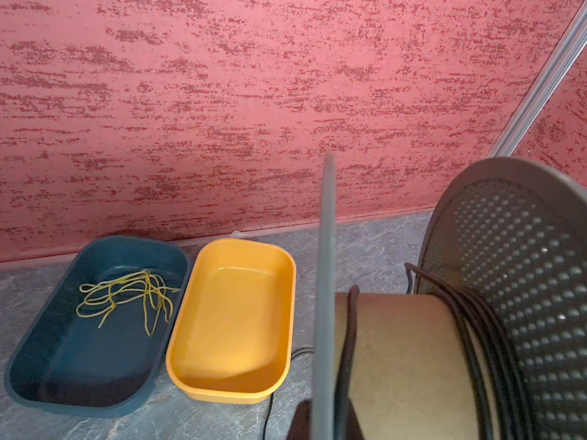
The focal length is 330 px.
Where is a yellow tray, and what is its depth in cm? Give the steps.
Pixel: (229, 344)
Edges: (222, 402), (243, 240)
Size in pixels = sqrt((243 - 222)^2 + (402 - 240)^2) = 163 px
Real size ≈ 25.0 cm
Distance = focal length * real size / size in pixels = 330 * 25.0 / 163 = 50.6 cm
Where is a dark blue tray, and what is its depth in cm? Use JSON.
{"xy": [82, 370], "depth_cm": 45.5}
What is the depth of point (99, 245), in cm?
52.4
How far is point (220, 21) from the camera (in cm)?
41.6
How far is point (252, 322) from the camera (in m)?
0.56
